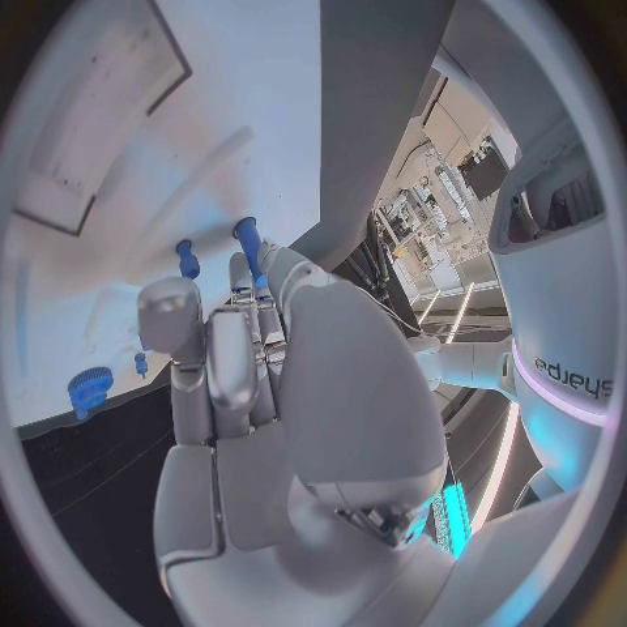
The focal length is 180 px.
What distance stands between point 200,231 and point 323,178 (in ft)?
0.393

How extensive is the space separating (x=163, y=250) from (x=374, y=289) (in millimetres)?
677

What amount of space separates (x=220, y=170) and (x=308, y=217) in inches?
5.34

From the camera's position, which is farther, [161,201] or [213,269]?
[213,269]

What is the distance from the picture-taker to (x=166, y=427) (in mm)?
577

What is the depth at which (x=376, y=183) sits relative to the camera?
0.246m

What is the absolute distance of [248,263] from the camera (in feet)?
0.422

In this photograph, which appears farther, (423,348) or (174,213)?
(423,348)

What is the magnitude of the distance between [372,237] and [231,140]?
62.8cm

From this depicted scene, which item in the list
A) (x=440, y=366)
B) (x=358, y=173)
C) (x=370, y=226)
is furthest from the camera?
(x=370, y=226)

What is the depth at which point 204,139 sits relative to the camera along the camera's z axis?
59mm

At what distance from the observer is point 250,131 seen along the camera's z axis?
0.240 ft

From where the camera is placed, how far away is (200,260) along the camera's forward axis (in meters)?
0.124

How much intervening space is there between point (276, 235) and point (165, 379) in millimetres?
338

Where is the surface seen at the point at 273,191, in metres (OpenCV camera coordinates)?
(-0.028, -0.077, 0.126)

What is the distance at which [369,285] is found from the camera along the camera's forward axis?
659mm

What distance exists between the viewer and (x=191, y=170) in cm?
6.7

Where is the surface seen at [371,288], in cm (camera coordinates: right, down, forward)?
(24.8, -7.7, 66.3)

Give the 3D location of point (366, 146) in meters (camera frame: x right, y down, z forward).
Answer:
(0.062, -0.141, 0.150)

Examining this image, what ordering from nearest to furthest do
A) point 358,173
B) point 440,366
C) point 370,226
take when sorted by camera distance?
point 358,173 → point 440,366 → point 370,226

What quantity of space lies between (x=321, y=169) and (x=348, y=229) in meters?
0.229

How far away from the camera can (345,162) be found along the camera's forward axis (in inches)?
6.08
